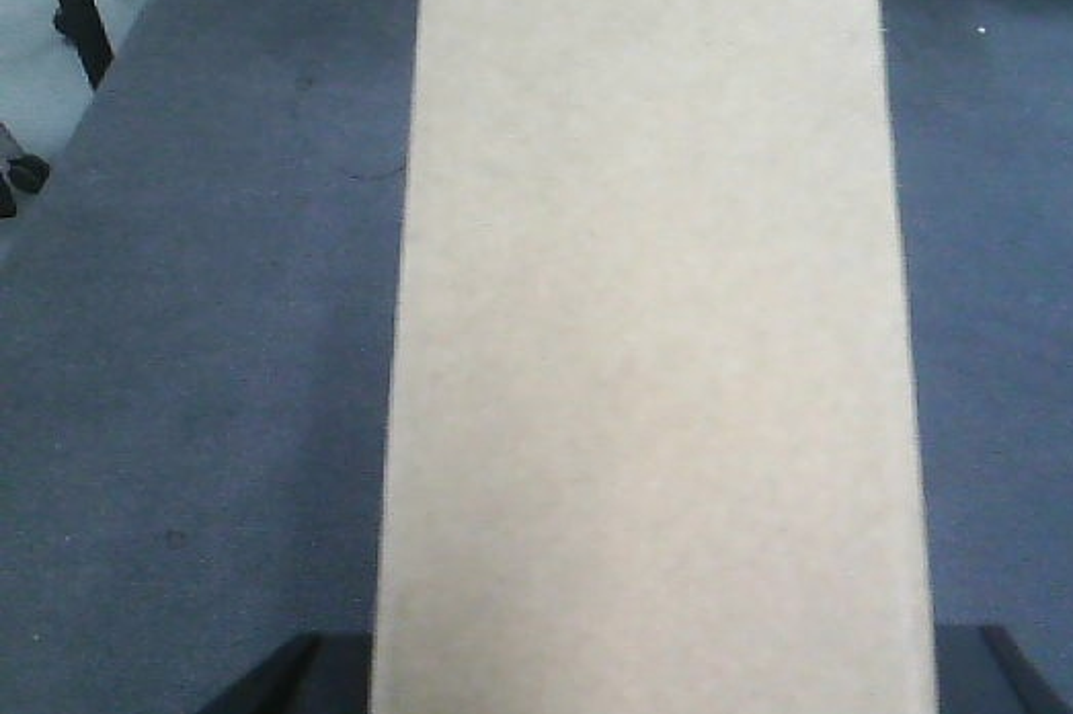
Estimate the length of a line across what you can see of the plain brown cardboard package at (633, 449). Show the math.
Physical size ~ 4.6 cm
Edges: (388, 449), (918, 449)
Size in pixels = 918 - 388 = 530 px
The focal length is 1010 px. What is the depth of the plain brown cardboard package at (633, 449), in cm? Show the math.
Depth = focal length * physical size / size in pixels = 1010 * 4.6 / 530 = 8.8 cm
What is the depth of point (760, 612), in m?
0.085
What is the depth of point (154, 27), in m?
0.663
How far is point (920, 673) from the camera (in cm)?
8.3
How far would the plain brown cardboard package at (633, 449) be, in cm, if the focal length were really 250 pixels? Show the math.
Depth = focal length * physical size / size in pixels = 250 * 4.6 / 530 = 2.2 cm
